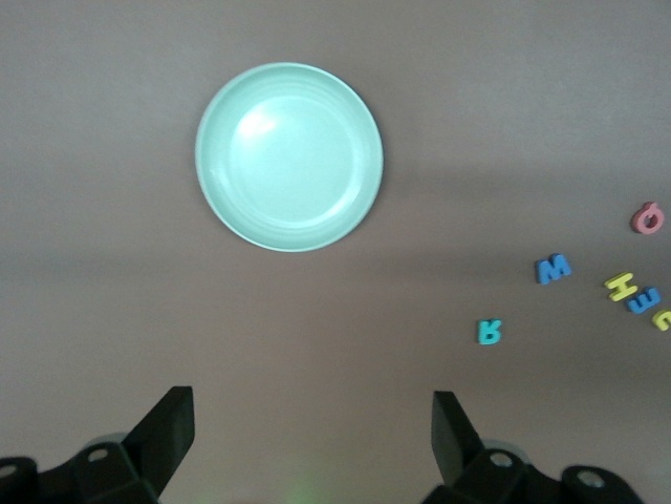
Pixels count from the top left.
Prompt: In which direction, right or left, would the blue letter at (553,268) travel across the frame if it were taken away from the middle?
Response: right

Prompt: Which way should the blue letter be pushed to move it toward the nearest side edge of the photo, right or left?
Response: right

